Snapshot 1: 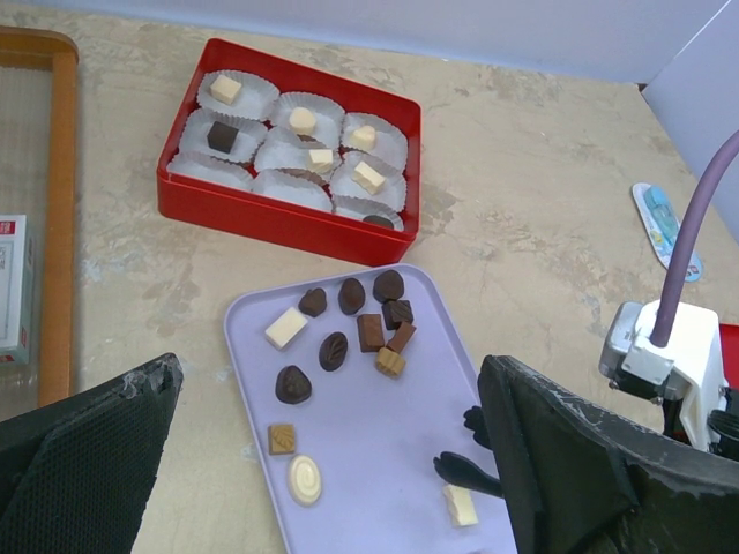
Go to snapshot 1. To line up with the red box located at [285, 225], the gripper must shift left.
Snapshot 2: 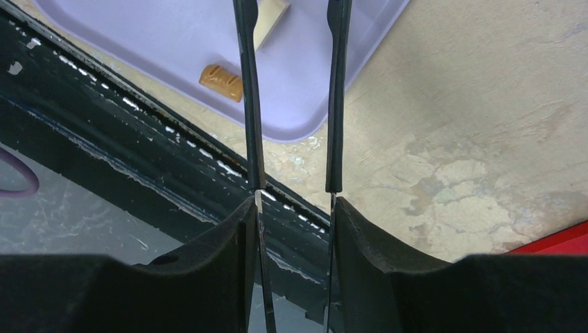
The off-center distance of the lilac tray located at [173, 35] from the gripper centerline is 88 millimetres left.
